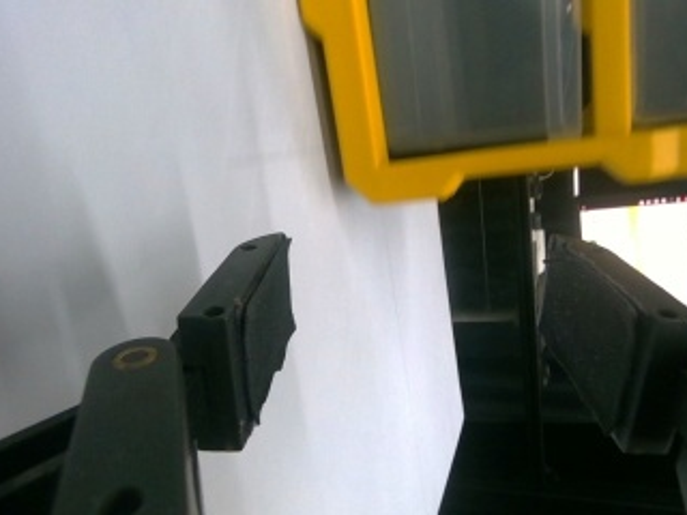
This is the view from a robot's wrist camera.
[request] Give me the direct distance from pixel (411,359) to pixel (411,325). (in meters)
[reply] 0.023m
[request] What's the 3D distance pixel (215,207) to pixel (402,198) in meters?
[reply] 0.082m
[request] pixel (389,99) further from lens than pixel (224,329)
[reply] yes
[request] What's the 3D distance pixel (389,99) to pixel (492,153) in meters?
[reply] 0.051m
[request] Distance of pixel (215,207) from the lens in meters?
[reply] 0.138m
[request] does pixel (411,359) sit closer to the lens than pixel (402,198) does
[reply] no
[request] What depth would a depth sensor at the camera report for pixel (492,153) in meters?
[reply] 0.176m
